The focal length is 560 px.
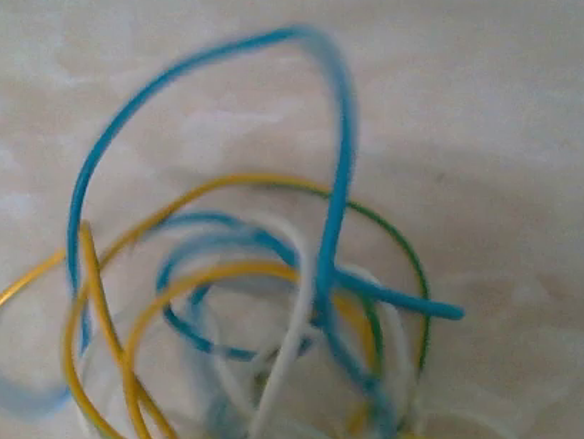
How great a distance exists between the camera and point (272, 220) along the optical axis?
0.11m

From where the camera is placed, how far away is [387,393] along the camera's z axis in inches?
3.84

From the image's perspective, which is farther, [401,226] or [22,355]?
[22,355]

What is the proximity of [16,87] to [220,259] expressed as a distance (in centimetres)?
7.0

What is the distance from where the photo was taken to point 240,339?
0.366 ft

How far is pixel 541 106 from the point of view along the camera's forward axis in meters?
0.10

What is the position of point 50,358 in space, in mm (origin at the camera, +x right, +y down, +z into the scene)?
(-54, 31, 125)

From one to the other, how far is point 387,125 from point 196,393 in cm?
6.6

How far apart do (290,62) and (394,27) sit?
22 mm

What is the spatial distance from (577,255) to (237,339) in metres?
0.07

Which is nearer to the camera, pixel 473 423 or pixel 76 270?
pixel 473 423

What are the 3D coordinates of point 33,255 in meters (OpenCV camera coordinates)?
(-0.059, 0.008, 0.130)

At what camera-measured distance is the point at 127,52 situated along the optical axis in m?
0.13

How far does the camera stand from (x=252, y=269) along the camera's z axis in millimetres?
110

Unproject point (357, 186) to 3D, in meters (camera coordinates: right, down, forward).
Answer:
(0.013, -0.006, 0.109)

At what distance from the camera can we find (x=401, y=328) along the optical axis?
0.334 ft

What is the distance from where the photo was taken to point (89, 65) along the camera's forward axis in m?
0.13

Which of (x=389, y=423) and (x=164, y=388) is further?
(x=164, y=388)

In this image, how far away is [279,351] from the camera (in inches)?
4.00

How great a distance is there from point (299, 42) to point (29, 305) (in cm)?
8.4

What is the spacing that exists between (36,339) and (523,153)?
0.360 feet
